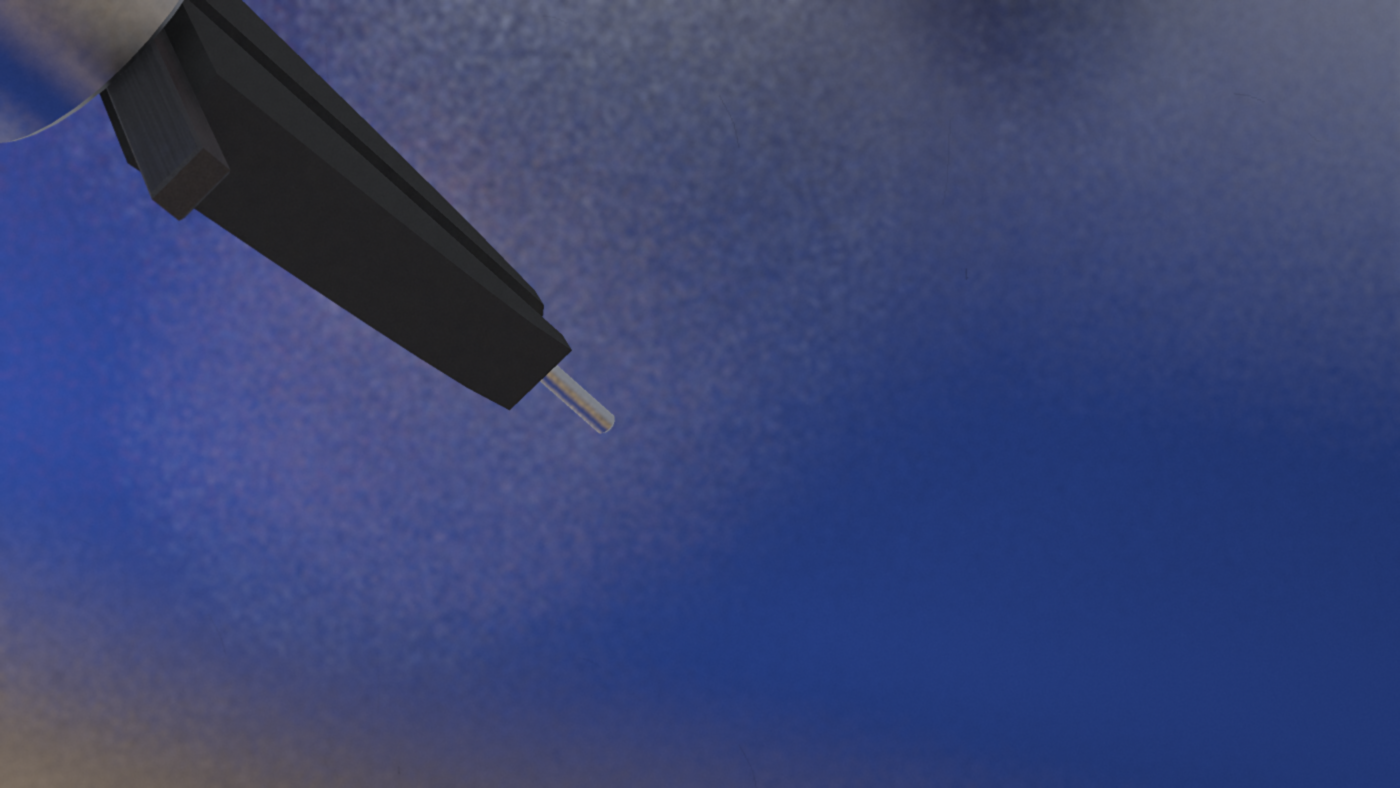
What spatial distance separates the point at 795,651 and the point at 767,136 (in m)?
0.118

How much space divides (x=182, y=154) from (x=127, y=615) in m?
0.374

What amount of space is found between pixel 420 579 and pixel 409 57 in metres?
0.129

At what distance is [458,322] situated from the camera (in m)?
0.442

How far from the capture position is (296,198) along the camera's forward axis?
41.0cm

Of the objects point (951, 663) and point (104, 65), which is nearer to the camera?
point (104, 65)

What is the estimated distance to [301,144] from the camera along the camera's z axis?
1.325 ft

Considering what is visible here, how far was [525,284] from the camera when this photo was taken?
0.478 metres

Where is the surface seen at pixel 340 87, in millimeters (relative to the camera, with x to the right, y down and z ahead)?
(-81, -69, 628)

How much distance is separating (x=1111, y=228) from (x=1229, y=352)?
3.3cm

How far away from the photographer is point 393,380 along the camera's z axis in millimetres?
650

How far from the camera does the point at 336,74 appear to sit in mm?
627

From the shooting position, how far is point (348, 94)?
0.628 meters

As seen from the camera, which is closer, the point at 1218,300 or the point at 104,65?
the point at 104,65

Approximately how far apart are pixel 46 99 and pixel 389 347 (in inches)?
10.07

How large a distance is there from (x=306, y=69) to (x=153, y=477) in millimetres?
262

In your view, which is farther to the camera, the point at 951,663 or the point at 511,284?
the point at 951,663

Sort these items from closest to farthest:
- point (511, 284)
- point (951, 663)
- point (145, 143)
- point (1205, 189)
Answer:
point (145, 143)
point (511, 284)
point (1205, 189)
point (951, 663)

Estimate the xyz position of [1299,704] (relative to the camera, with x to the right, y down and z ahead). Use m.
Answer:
(0.120, 0.062, 0.561)

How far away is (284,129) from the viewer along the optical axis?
0.401 m

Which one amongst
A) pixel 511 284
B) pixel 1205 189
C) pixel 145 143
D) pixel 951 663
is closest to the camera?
pixel 145 143

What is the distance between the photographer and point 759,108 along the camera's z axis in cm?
57.6

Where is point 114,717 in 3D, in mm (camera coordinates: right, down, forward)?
(-155, 86, 739)
